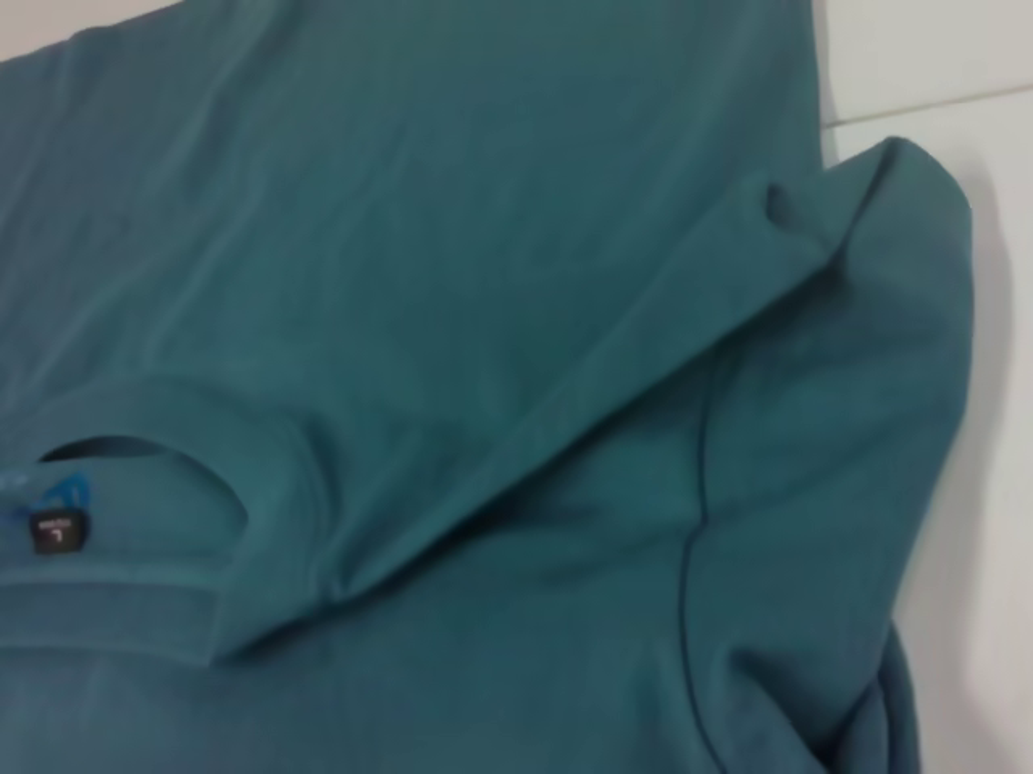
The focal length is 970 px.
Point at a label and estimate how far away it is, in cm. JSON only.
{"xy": [57, 529], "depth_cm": 31.3}
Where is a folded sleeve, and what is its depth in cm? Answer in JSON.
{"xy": [872, 274], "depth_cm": 25.7}
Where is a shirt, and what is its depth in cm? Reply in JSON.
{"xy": [486, 212], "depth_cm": 32.9}
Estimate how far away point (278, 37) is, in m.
0.434
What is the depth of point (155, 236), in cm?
38.5
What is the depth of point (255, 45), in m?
0.437
